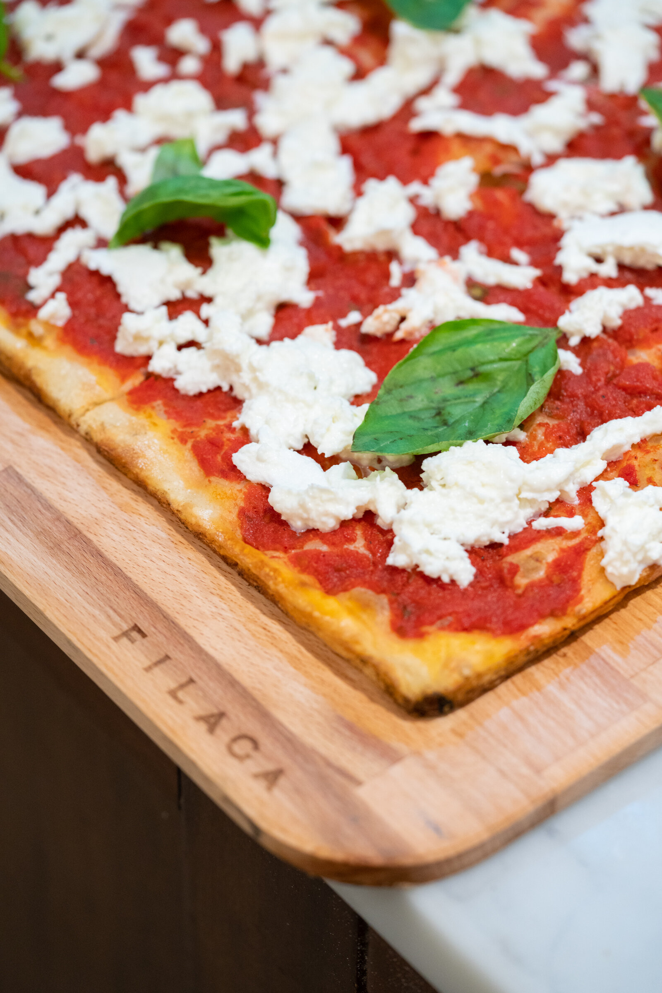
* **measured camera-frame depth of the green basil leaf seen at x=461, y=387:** 0.355 m
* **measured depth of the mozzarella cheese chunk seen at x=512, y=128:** 0.438 m
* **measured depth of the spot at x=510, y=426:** 0.349 m
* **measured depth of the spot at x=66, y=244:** 0.411 m
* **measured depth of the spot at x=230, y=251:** 0.400 m
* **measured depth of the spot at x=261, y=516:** 0.349 m
